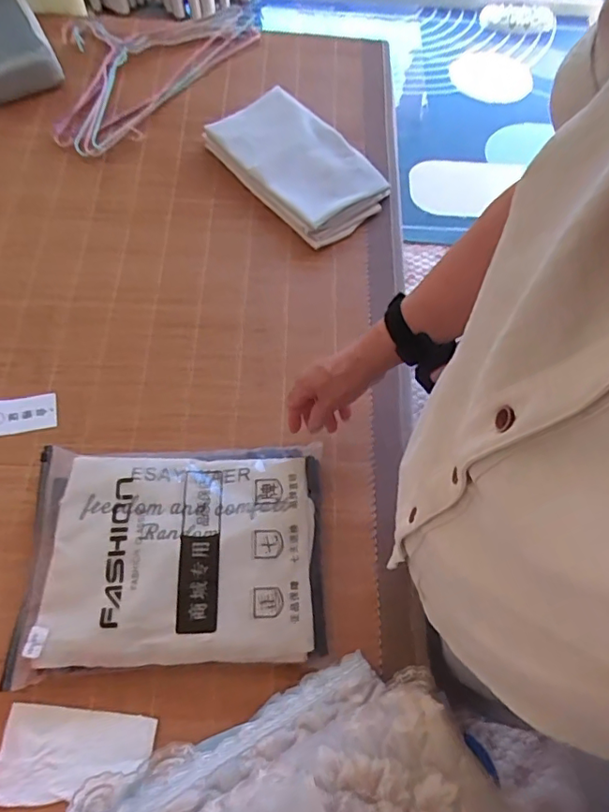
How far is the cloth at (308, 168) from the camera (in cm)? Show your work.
Edge pixels: (239, 110), (361, 224)
Actual span ≈ 27.9 cm
Apparent span = √((361 − 239)² + (224 − 110)²) = 167 px
Focal length ≈ 550 px
Depth = focal length × actual span ÷ apparent span = 550 × 27.9 ÷ 167 = 91.9 cm
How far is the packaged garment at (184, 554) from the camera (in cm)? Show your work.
Edge pixels: (8, 647), (327, 647)
Actual span ≈ 36.3 cm
Apparent span = 327 − 8 = 319 px
Depth = focal length × actual span ÷ apparent span = 550 × 36.3 ÷ 319 = 62.6 cm
